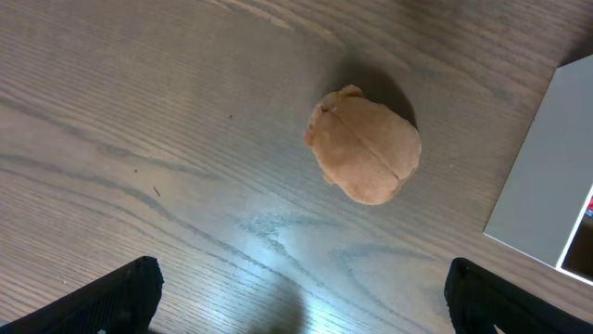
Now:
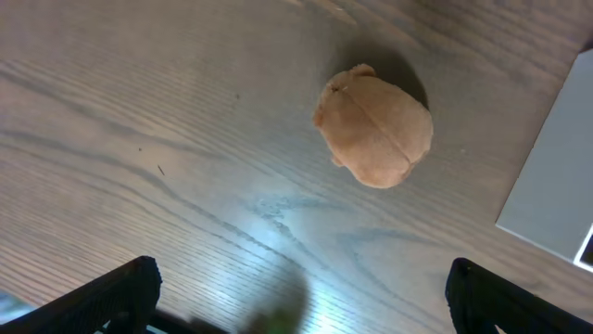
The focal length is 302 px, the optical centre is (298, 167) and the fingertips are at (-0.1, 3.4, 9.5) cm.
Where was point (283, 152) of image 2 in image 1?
[277, 171]
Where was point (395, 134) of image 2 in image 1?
[383, 153]
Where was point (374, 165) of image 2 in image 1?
[364, 183]
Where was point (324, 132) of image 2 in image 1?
[315, 151]
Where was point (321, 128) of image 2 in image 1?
[312, 147]
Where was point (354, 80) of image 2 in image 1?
[342, 101]
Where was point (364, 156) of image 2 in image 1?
[354, 174]
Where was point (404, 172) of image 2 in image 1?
[394, 188]
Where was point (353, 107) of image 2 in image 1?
[342, 127]
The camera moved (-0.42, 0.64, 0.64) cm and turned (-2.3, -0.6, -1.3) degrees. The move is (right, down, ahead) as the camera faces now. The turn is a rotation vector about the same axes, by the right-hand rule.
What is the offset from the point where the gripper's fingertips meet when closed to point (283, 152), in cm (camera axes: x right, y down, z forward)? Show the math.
Match in image 1: (277, 171)
Lens distortion: small
With the camera's turn undone = (277, 171) rotated by (2.3, 0.6, 1.3) degrees = (280, 158)
Disparity in y = 158 - 152 = 6 px, too small to triangulate
Depth ≈ 33.0 cm
Right of the camera = (x - centre x) * depth / focal length = (283 - 298) * 33.0 / 302 = -1.6 cm
Down from the camera = (y - centre y) * depth / focal length = (152 - 167) * 33.0 / 302 = -1.6 cm
Offset = (right, down, depth) - fingertips = (-1.6, -1.6, 33.0) - (-0.1, 3.4, 9.5) = (-1.5, -5.0, 23.5) cm
Is that point where the fingertips would close? no
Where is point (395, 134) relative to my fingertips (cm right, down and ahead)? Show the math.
Match in image 1: (383, 153)
Lens distortion: small
With the camera's turn undone = (383, 153) rotated by (2.3, 0.6, 1.3) degrees = (387, 143)
Disparity in y = 143 - 134 = 9 px, too small to triangulate
Depth ≈ 24.2 cm
Right of the camera = (x - centre x) * depth / focal length = (395 - 298) * 24.2 / 302 = 7.8 cm
Down from the camera = (y - centre y) * depth / focal length = (134 - 167) * 24.2 / 302 = -2.6 cm
Offset = (right, down, depth) - fingertips = (7.8, -2.6, 24.2) - (-0.1, 3.4, 9.5) = (7.9, -6.0, 14.7) cm
Is that point where the fingertips would close? no
